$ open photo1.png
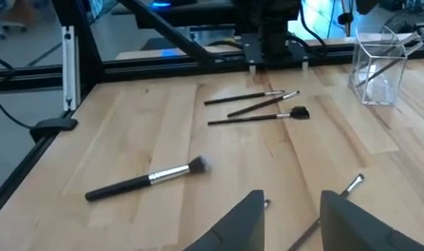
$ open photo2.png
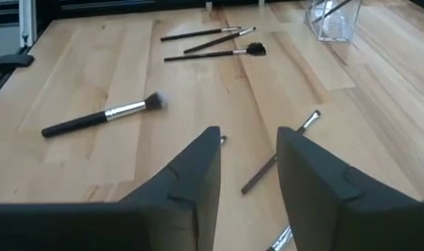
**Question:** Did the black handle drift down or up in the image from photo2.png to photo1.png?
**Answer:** down

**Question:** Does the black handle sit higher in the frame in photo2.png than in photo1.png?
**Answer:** yes

